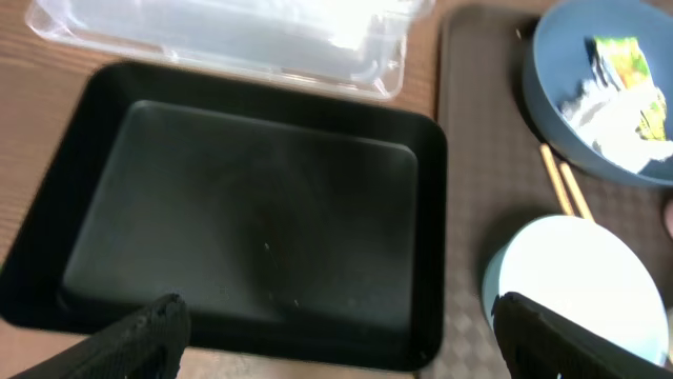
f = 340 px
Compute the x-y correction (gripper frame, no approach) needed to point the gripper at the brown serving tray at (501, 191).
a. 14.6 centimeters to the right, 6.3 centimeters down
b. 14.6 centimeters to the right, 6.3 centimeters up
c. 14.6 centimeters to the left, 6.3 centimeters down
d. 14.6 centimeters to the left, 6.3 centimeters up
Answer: a. 14.6 centimeters to the right, 6.3 centimeters down
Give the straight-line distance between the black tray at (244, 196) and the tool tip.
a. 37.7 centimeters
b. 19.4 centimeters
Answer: b. 19.4 centimeters
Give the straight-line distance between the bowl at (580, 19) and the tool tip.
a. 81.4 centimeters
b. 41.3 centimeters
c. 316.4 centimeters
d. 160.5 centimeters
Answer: b. 41.3 centimeters
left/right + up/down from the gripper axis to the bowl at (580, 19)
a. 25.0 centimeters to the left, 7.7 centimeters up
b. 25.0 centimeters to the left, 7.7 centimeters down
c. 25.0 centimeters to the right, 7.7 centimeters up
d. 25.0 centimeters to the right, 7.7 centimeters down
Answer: c. 25.0 centimeters to the right, 7.7 centimeters up
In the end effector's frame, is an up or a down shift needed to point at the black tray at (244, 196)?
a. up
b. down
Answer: b. down
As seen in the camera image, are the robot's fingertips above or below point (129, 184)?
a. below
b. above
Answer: a. below
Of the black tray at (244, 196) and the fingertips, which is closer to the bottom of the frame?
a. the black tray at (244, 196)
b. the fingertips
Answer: b. the fingertips
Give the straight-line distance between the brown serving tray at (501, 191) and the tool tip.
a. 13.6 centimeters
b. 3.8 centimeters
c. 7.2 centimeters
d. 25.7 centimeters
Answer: d. 25.7 centimeters
